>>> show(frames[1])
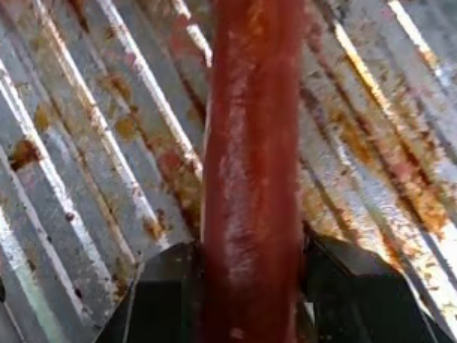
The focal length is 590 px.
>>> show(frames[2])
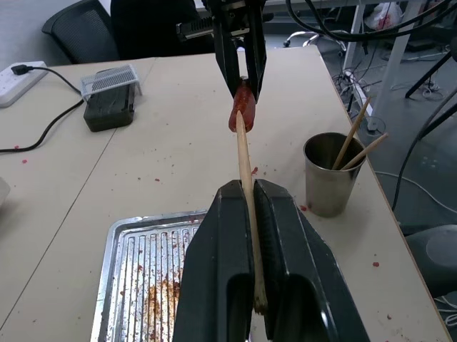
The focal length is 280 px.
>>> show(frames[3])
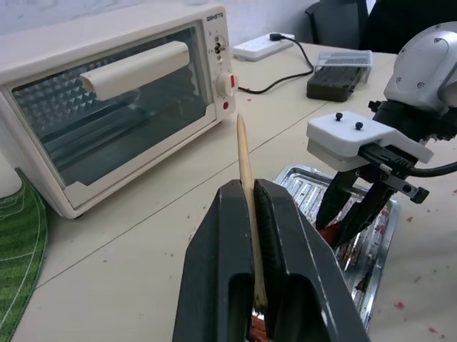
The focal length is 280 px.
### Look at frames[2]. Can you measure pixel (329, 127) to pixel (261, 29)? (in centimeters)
26.6 centimetres.

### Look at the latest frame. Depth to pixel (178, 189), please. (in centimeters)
37.6 centimetres.

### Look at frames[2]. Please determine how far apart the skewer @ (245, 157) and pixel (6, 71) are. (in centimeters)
85.7 centimetres.

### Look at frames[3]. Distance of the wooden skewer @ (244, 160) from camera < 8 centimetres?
No.

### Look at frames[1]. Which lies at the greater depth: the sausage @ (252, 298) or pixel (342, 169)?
Pixel (342, 169).

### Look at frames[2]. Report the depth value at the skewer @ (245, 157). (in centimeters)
11.9 centimetres.

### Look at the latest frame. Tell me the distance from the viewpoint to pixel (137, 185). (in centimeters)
39.0 centimetres.

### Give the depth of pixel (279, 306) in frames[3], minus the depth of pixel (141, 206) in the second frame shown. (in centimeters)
-30.6 centimetres.

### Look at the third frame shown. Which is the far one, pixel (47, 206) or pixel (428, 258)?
Pixel (47, 206).

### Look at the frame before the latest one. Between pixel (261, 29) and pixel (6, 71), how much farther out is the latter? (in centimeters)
47.7 centimetres.

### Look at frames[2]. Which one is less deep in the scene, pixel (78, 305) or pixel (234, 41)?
Pixel (234, 41).

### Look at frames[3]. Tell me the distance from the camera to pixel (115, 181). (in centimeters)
34.1 centimetres.

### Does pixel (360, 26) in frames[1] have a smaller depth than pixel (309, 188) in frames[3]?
Yes.

